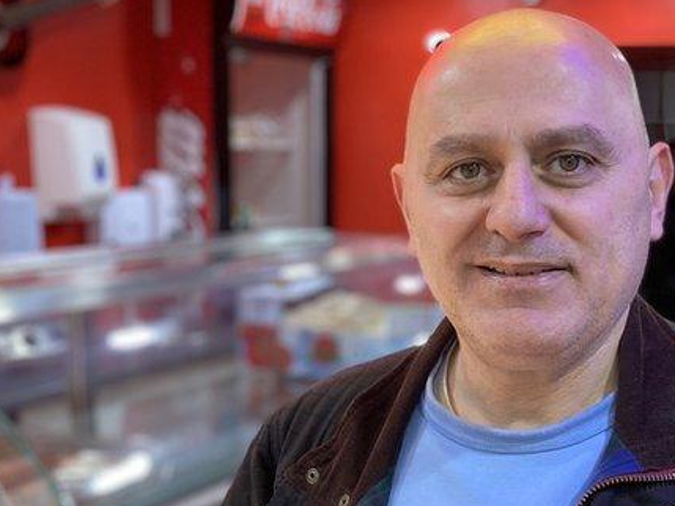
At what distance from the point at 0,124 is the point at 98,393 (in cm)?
233

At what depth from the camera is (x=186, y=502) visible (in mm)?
2472

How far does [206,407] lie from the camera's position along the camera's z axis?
2.98 m

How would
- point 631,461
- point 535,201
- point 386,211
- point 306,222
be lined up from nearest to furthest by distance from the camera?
1. point 535,201
2. point 631,461
3. point 386,211
4. point 306,222

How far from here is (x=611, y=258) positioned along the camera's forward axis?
61 centimetres

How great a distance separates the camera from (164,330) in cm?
322

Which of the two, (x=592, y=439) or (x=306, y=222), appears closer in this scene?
(x=592, y=439)

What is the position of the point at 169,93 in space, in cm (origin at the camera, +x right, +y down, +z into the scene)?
(-101, -96, 599)

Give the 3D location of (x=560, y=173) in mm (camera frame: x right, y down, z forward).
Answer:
(137, -49, 595)

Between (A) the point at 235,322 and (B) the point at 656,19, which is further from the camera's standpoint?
(A) the point at 235,322

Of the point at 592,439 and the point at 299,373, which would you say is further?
the point at 299,373

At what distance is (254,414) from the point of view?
290 cm

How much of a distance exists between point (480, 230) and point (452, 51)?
116mm

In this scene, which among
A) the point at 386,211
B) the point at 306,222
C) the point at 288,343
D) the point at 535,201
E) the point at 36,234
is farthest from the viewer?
the point at 306,222

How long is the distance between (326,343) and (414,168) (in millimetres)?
2315

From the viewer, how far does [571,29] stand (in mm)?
605

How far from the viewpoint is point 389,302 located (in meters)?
3.18

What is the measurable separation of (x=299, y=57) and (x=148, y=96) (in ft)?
3.10

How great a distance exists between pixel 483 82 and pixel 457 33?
5cm

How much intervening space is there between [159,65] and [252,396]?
11.4 feet

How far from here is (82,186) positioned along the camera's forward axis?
16.8 feet

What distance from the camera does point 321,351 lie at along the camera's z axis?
2903 millimetres

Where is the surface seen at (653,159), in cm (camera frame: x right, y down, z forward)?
(20, -6, 62)
